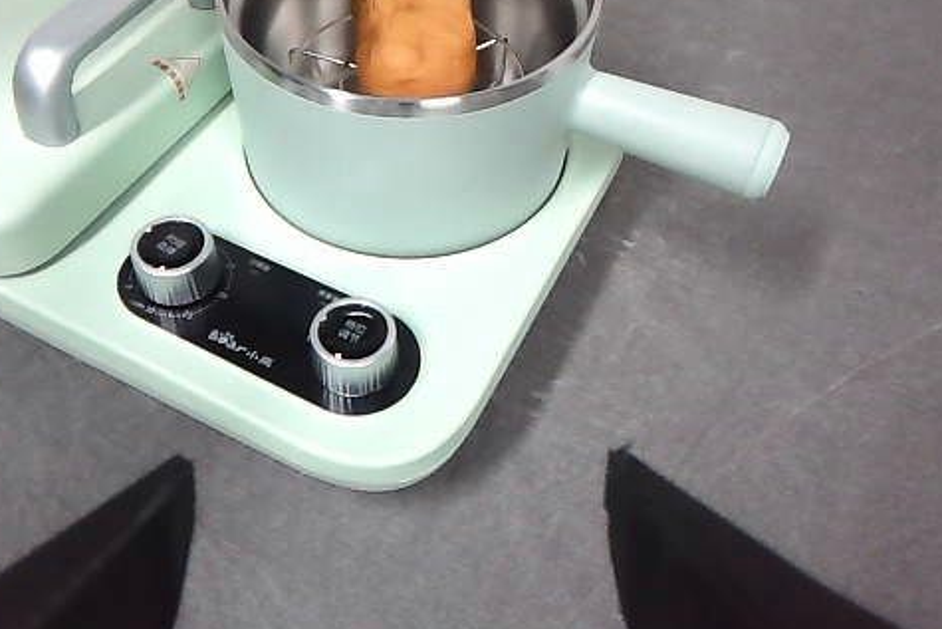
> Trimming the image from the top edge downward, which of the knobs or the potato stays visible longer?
the knobs
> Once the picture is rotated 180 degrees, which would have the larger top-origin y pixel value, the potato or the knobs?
the potato
